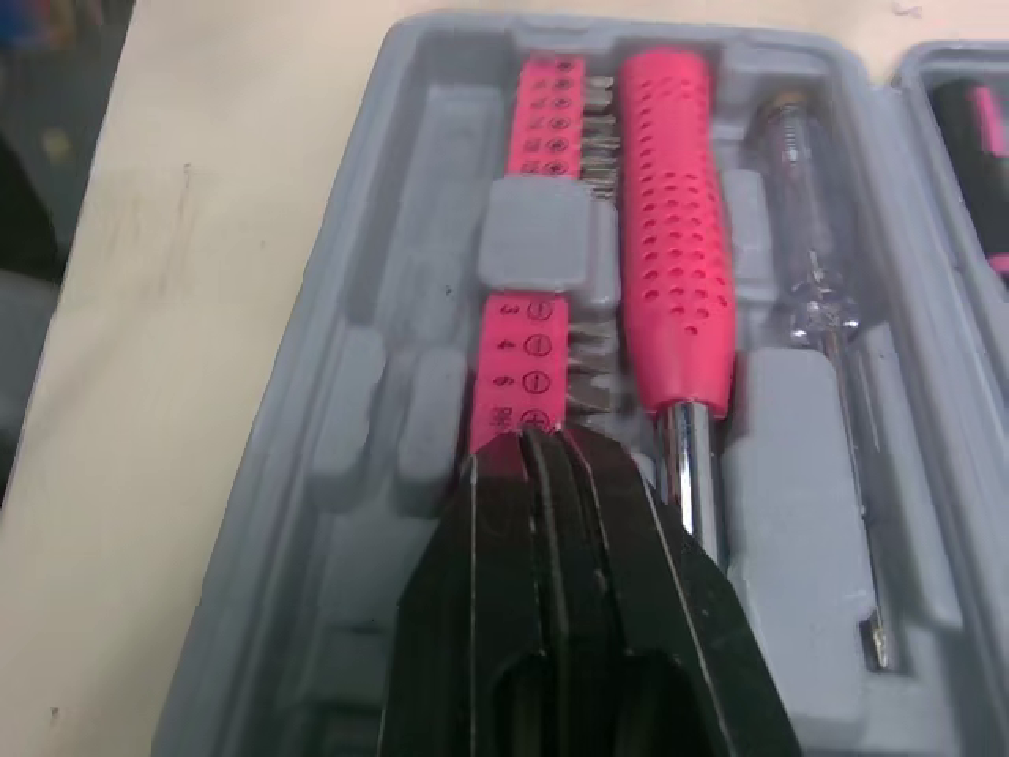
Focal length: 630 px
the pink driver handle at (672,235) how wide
22 millimetres
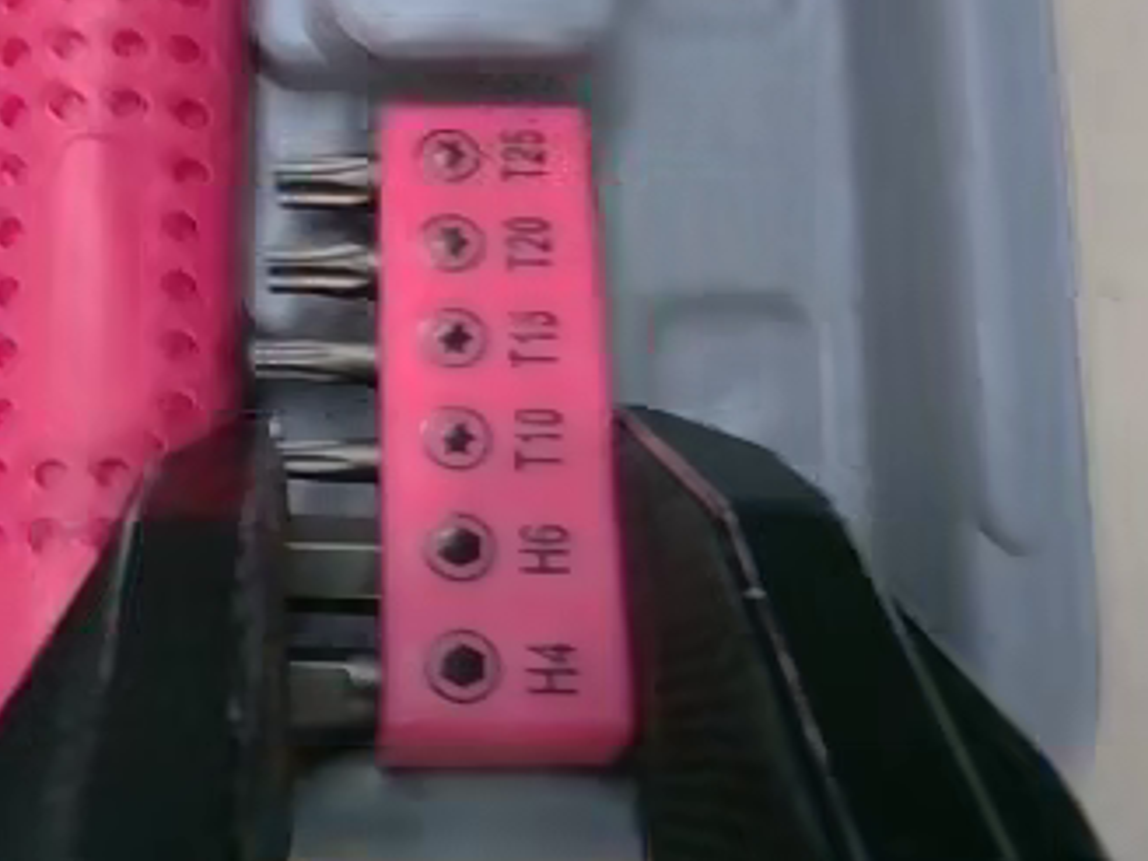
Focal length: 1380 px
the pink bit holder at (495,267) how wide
15 millimetres
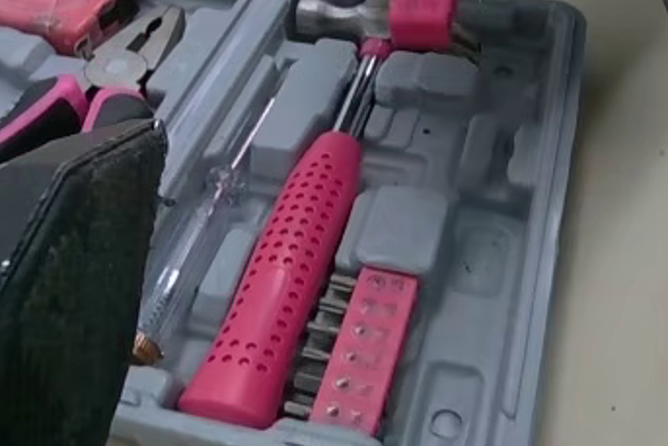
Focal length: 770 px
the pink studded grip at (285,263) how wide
22 millimetres
